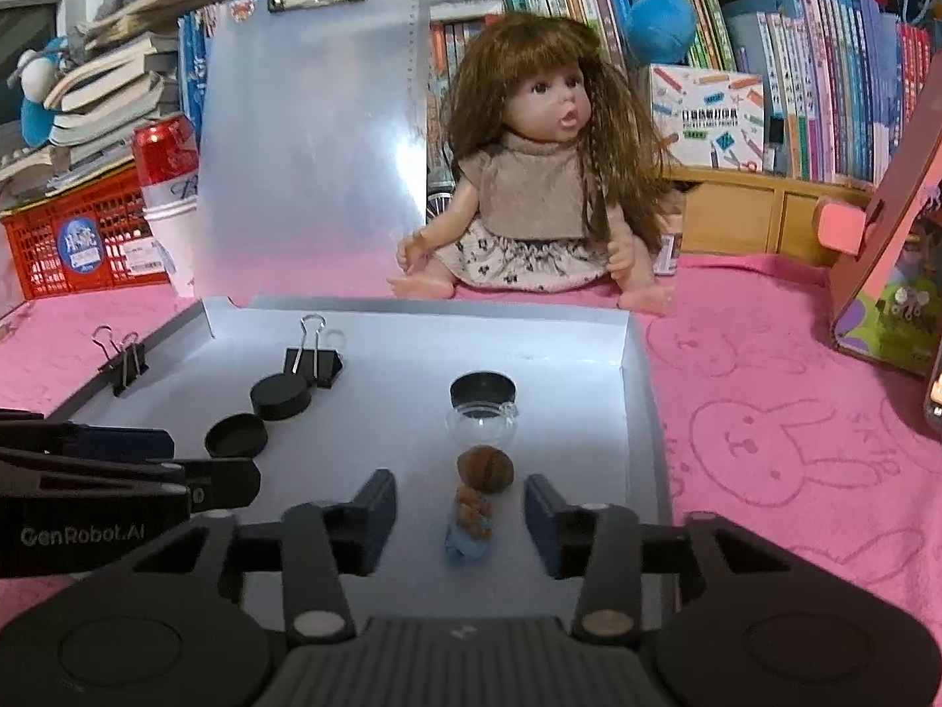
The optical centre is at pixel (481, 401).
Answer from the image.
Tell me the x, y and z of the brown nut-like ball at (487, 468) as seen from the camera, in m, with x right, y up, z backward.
(0.009, -0.041, -0.192)

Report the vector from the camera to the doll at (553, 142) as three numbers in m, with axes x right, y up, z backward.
(0.065, 0.165, -0.339)

